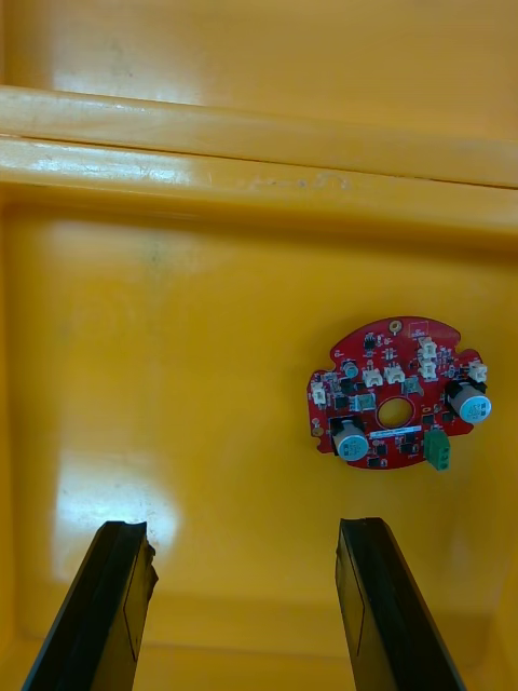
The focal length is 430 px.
What's the distance from my viewpoint to the surface at column 162, row 324? (Unit: millimeters)
=> 217 millimeters
What's the distance from my viewpoint to the surface at column 411, row 445? (Unit: millimeters)
=> 231 millimeters
What's the distance from my viewpoint to the surface at column 405, row 544? (Unit: millimeters)
=> 251 millimeters
What's the distance from my viewpoint to the surface at column 23, row 633? (Unit: millimeters)
=> 260 millimeters
